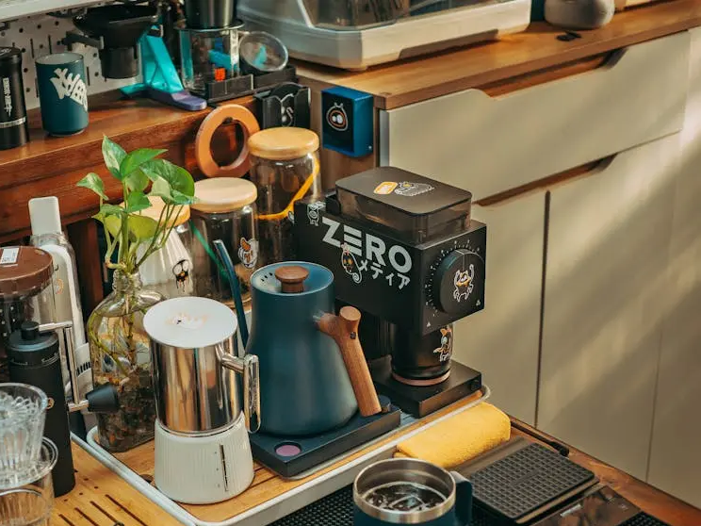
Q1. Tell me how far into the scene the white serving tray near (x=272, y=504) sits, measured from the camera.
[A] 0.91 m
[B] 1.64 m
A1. B

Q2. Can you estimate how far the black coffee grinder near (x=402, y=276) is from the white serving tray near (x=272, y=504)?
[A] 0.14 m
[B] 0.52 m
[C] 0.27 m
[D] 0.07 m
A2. C

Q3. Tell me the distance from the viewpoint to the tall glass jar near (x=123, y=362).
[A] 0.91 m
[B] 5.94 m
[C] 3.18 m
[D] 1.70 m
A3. D

